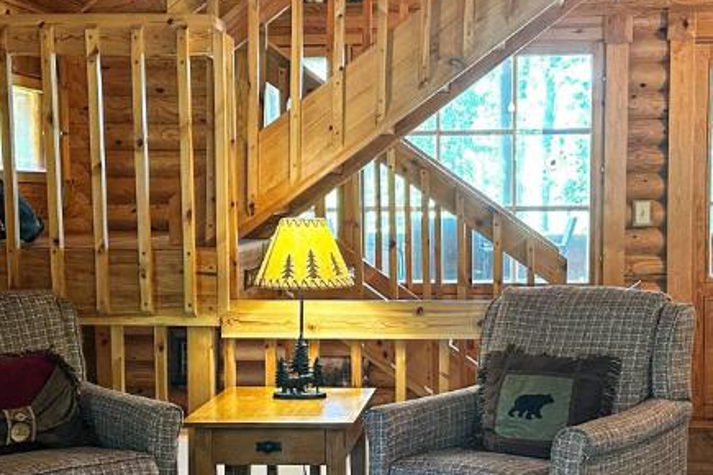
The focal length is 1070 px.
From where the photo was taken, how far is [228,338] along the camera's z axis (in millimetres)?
4089

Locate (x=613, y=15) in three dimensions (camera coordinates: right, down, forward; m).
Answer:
(1.43, -1.23, 5.94)

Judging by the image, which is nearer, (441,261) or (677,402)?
(677,402)

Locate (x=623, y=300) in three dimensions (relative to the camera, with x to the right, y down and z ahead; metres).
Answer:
(0.87, 0.21, 3.45)

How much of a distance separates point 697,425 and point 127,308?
347 cm

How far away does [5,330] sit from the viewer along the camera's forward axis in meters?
3.67

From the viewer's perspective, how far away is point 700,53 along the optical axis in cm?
594

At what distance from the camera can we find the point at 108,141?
6322mm

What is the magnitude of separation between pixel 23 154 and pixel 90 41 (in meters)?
2.15

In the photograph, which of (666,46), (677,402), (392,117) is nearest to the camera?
(677,402)

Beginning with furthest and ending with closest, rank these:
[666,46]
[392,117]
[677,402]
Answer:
[666,46] > [392,117] > [677,402]

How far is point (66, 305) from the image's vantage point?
12.7 ft

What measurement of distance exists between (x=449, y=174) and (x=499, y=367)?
260 cm

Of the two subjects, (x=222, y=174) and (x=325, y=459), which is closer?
(x=325, y=459)

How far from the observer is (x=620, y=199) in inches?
235

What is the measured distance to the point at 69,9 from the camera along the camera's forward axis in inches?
239

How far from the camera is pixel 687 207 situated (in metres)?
5.93

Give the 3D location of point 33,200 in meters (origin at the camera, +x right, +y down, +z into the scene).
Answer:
(-1.77, -0.20, 6.00)

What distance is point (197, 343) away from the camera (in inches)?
160

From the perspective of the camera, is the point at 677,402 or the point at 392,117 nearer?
the point at 677,402

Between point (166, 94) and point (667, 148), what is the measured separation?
287 cm

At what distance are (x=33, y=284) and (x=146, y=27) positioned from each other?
106 cm

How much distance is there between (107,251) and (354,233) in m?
2.21
